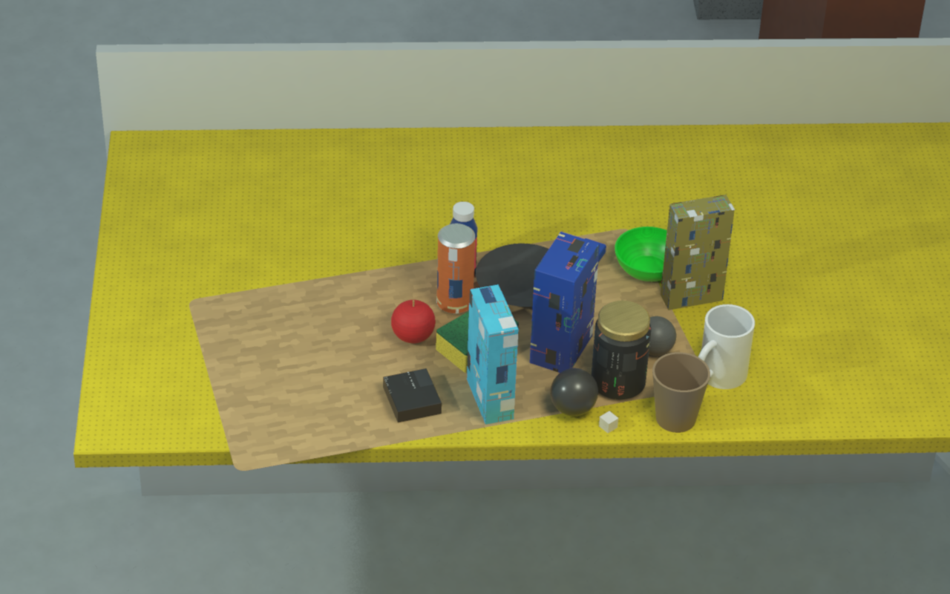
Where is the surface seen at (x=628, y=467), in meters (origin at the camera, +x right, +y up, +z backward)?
(0.282, -0.313, -4.218)

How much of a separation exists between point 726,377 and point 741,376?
2.2 cm

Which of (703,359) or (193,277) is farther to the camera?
(193,277)

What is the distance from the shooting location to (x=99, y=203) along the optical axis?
15.860ft

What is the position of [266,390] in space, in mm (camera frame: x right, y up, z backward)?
(-292, -131, -3213)

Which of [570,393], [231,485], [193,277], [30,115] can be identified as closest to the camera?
[570,393]

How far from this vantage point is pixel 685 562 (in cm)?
411.6

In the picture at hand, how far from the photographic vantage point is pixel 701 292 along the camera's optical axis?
3.355 meters

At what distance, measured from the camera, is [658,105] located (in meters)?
3.669

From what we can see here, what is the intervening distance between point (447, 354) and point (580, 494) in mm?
1040

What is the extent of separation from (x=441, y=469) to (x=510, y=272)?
0.872 metres

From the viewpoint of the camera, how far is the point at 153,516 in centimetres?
416.8

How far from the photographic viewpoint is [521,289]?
11.093ft

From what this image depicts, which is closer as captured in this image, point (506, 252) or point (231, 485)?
point (506, 252)

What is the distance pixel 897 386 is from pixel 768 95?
24.61 inches

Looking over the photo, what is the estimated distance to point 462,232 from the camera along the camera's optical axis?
327.3cm

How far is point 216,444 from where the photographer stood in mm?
3132
